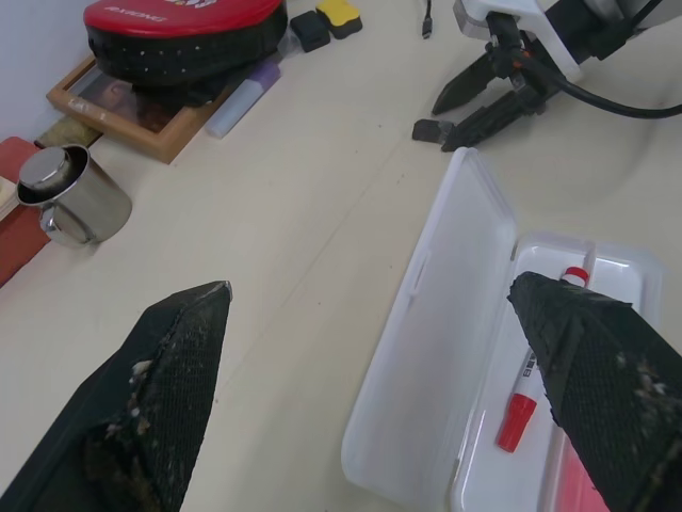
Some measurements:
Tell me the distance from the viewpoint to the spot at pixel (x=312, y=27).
50.0 centimeters

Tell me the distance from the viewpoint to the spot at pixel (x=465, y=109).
38.9 centimeters

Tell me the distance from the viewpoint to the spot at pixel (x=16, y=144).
43.1 centimeters

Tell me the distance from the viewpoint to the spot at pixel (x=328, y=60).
48.3 centimeters

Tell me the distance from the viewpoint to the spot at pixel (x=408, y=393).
21.2 centimeters

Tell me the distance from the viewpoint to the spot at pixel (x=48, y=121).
46.8 centimeters

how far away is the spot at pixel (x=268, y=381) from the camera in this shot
29.2 centimeters

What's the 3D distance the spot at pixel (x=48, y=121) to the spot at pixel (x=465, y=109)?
45.2 centimeters

